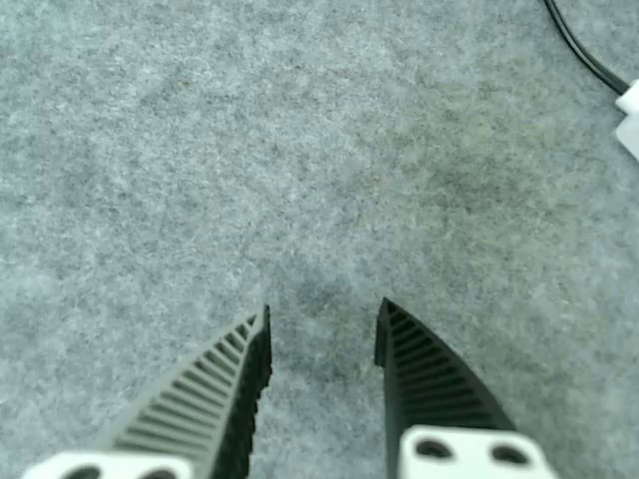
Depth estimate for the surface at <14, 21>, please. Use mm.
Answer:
155 mm
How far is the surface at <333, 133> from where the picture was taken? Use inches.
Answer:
6.4 in
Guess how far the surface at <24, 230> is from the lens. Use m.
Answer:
0.149 m
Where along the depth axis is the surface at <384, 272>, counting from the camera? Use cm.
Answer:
16.0 cm
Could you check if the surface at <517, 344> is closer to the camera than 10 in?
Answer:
Yes
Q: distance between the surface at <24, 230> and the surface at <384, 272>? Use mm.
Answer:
122 mm
